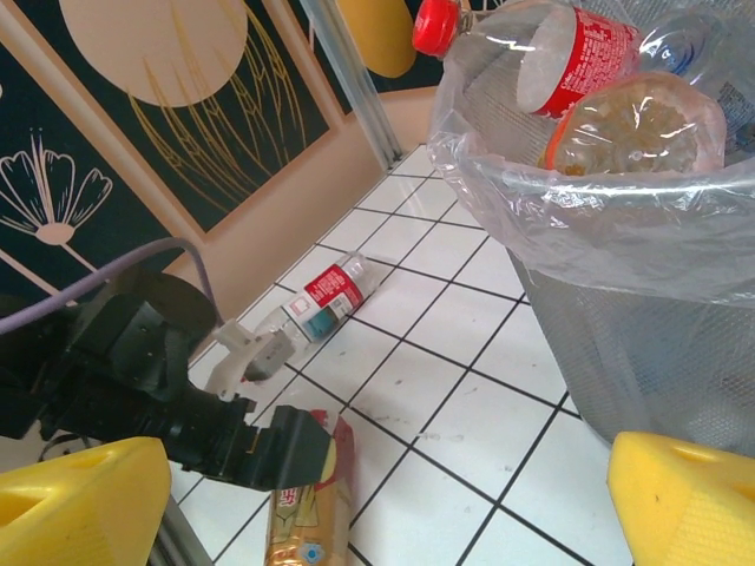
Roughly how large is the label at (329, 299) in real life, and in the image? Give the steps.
Physical size ≈ 8.7 cm
Endpoints: (298, 326), (351, 281)
Apparent size = √((351 − 298)² + (326 − 281)²) = 70 px
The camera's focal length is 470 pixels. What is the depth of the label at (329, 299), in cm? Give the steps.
Distance = focal length × physical size / apparent size = 470 × 8.7 / 70 = 58.4 cm
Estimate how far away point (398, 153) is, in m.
0.968
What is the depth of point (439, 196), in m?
0.747
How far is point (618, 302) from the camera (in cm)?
21.5
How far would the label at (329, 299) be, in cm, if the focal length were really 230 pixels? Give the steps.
Distance = focal length × physical size / apparent size = 230 × 8.7 / 70 = 28.6 cm
